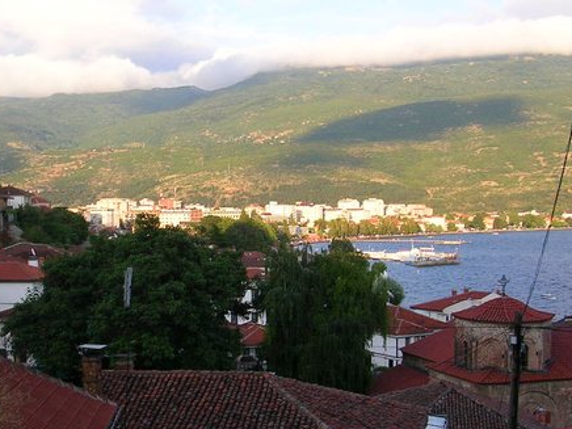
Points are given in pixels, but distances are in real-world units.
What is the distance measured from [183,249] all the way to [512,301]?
1379cm

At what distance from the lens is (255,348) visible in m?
41.2

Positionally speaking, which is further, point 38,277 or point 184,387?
point 38,277

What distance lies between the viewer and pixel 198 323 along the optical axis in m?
24.6

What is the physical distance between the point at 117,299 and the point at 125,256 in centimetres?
250

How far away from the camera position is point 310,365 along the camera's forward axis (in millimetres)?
31345

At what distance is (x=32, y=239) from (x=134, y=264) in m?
41.9

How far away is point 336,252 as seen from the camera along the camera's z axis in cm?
3786

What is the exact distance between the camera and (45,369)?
998 inches

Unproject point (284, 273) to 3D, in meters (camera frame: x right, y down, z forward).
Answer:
(-0.09, 2.40, 34.07)

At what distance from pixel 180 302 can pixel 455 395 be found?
810cm

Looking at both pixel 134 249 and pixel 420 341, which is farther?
pixel 420 341

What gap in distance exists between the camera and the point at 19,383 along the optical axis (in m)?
11.7

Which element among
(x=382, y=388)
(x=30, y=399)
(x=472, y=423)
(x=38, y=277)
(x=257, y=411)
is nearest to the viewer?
(x=30, y=399)

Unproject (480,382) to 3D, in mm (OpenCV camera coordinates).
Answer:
(7034, 6085, 30776)

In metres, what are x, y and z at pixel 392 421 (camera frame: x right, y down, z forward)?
(2.02, 3.93, 15.98)

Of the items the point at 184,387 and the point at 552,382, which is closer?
the point at 184,387

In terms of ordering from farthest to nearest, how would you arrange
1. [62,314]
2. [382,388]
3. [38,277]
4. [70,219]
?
[70,219] → [38,277] → [382,388] → [62,314]

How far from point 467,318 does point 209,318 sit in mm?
11683

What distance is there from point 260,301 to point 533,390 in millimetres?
10689

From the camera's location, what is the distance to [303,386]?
16537 millimetres

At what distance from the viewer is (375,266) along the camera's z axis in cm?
3825

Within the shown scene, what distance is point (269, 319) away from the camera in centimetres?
3311
